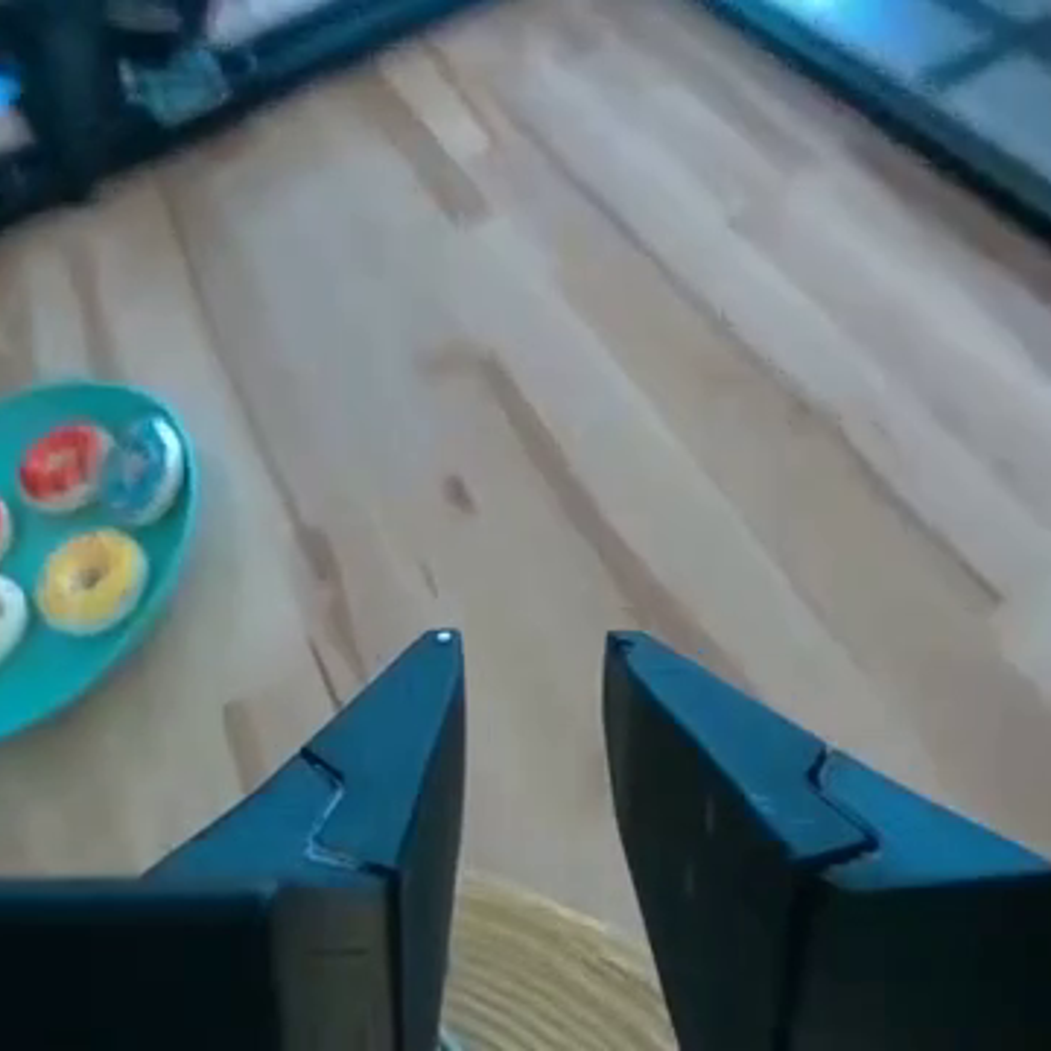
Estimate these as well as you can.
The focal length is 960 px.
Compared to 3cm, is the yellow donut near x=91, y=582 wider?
Yep.
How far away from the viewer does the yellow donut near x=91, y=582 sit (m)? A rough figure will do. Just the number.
0.41
